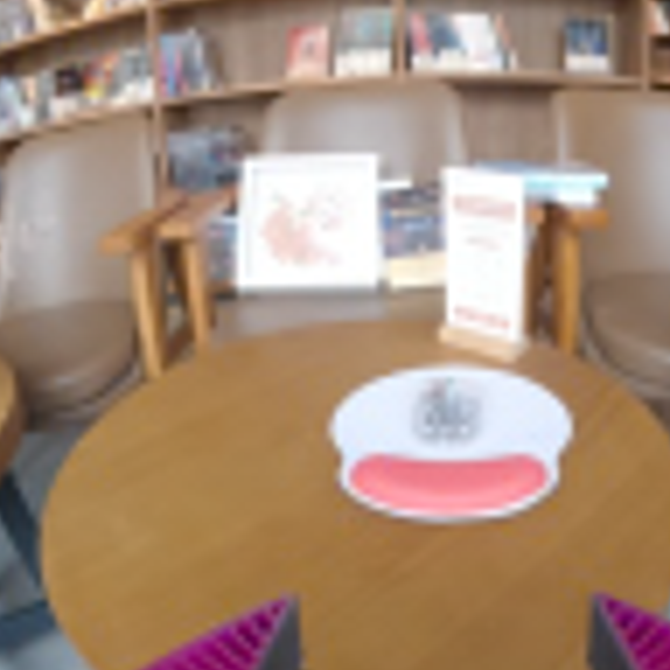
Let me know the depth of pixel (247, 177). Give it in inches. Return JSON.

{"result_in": 50.4}

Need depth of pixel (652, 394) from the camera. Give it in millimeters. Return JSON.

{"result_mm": 920}

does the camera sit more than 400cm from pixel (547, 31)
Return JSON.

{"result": false}

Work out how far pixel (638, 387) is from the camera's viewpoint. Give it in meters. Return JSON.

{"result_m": 0.937}

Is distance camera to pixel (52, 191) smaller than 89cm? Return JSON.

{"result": false}

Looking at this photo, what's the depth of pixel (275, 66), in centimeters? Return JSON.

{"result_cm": 228.5}

